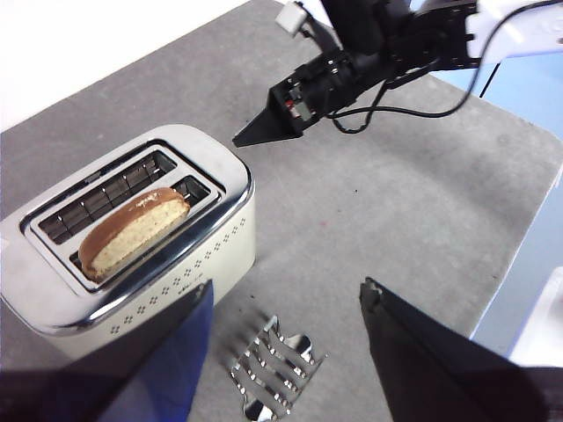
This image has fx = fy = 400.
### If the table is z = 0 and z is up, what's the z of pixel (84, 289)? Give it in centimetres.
17.8 centimeters

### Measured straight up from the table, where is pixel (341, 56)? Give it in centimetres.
27.8 centimeters

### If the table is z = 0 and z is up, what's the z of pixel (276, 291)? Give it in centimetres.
0.0 centimeters

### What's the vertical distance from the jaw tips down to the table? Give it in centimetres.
38.5 centimeters

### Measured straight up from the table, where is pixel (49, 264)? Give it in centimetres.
17.8 centimeters

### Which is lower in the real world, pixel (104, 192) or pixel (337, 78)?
Pixel (104, 192)

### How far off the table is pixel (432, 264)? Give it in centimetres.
0.0 centimeters

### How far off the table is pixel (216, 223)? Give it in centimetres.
17.6 centimeters

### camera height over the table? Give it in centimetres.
50.8 centimeters

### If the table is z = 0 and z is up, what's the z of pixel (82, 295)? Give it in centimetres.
17.8 centimeters

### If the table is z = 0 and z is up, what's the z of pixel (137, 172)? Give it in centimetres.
16.0 centimeters

